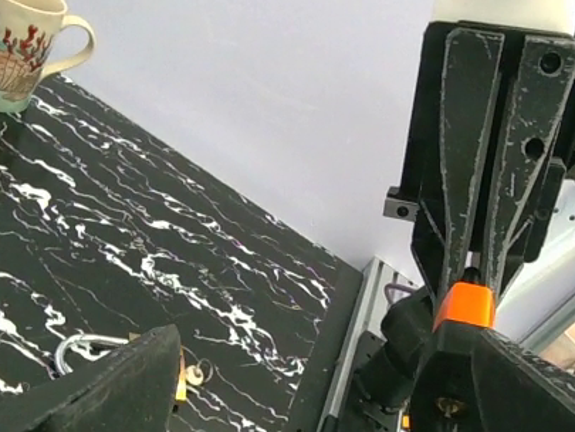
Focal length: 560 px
<question>Tell me the distance between the camera and the point at x=156, y=147.
a: 62 in
b: 230 in
c: 32 in
d: 120 in</question>
<answer>c</answer>
<question>From this vantage point, how far off is the point at x=97, y=257?
a: 23 in
b: 12 in</question>
<answer>a</answer>
<question>If you measured straight from the point at x=97, y=257 to the point at x=321, y=357 with a ruler, what would you get?
a: 2 in
b: 5 in
c: 11 in
d: 23 in</question>
<answer>c</answer>
<question>Estimate the distance that separates the point at x=516, y=232 and the point at x=269, y=13.
a: 15 in
b: 79 in
c: 26 in
d: 45 in</question>
<answer>c</answer>
<question>Along the viewing direction, how far away is the point at x=195, y=114?
a: 35 in
b: 15 in
c: 10 in
d: 23 in</question>
<answer>a</answer>
<question>Give the depth of the point at x=321, y=357 relative to the camera.
a: 54 in
b: 117 in
c: 25 in
d: 12 in</question>
<answer>c</answer>
<question>what is the distance from camera to the point at x=269, y=13 minus the distance to the point at x=516, y=232
a: 50 in
b: 23 in
c: 109 in</question>
<answer>b</answer>
